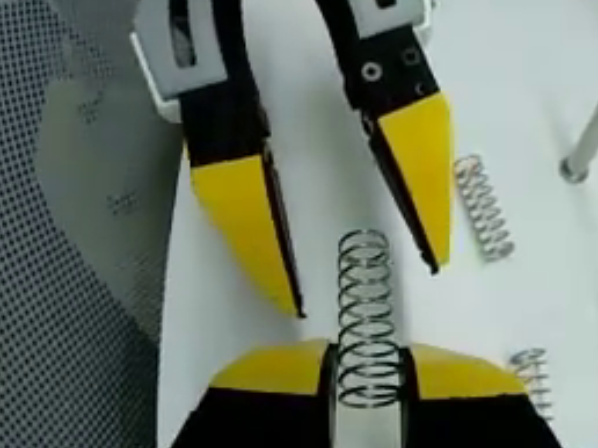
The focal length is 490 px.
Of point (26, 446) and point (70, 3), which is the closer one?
point (26, 446)

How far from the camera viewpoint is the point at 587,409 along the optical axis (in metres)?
0.177

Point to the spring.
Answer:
(367, 305)

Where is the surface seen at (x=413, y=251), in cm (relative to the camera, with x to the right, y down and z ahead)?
(5.3, 1.4, 22.3)

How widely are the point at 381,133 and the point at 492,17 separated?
0.221 meters

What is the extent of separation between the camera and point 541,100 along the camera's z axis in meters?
0.253

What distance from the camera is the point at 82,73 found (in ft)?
0.756

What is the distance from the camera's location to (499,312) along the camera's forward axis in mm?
204

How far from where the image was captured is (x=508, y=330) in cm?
20.0

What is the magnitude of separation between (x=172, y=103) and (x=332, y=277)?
115 millimetres

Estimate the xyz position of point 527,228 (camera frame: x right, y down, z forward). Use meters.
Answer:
(0.109, 0.005, 0.220)

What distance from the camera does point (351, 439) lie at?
0.620 feet

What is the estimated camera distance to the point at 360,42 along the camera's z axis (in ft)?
0.427

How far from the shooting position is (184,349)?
214 millimetres

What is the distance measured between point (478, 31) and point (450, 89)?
5.8 cm

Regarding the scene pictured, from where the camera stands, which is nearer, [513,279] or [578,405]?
[578,405]

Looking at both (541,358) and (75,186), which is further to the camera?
(75,186)

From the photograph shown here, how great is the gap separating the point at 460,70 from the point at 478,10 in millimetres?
63
